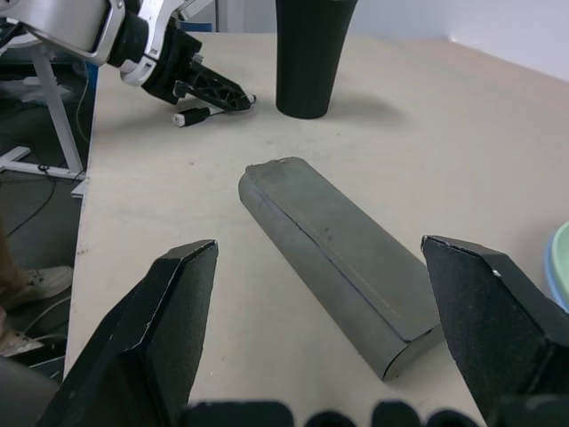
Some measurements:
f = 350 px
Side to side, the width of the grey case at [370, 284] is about 5.7cm.
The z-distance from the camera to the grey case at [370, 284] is 17.2cm.
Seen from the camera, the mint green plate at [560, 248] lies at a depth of 21.1cm.
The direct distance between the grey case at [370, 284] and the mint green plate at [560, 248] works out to 13.4cm.
